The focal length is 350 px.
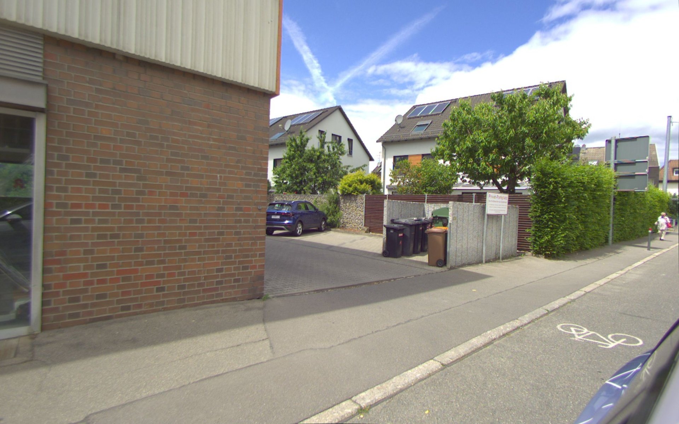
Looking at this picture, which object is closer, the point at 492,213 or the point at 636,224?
the point at 492,213

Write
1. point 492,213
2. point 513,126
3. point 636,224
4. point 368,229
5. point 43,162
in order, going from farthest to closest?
point 636,224, point 368,229, point 513,126, point 492,213, point 43,162

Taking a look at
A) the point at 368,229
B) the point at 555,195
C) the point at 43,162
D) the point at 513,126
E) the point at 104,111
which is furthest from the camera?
the point at 368,229

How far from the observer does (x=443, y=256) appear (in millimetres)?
8682

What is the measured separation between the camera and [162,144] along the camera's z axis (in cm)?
436

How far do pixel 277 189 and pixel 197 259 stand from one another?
2310 centimetres

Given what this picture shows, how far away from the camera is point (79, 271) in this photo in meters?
3.88

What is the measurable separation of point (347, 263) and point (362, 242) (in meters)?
4.73

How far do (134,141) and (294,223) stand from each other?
1125cm

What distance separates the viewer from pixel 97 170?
3.96 metres

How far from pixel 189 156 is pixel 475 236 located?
7.63 m

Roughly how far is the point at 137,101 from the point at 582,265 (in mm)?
11151

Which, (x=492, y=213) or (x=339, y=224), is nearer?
(x=492, y=213)

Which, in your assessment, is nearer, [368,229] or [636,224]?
[368,229]

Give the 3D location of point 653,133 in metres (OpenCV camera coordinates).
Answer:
(13.25, -2.98, 14.61)

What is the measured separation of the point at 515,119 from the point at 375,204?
7091mm

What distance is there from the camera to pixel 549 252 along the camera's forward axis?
428 inches

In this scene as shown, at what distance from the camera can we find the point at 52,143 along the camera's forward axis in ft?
12.2

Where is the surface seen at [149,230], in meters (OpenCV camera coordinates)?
(-2.28, 0.27, 4.32)

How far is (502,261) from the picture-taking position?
963cm

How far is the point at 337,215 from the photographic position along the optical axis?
61.1ft

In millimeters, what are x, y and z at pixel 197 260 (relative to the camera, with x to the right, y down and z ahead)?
(-1841, 675, 4687)

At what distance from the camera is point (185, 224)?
4.58m
